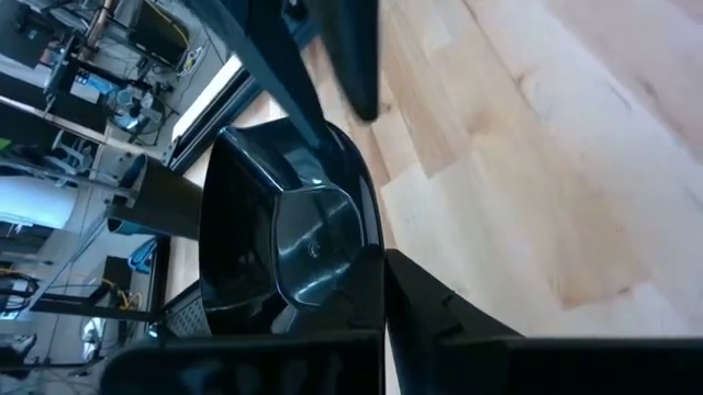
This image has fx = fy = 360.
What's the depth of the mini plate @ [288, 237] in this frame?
~0.15 m
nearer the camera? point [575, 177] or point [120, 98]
Point [575, 177]
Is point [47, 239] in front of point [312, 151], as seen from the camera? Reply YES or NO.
NO
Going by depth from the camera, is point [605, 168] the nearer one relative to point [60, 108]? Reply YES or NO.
YES
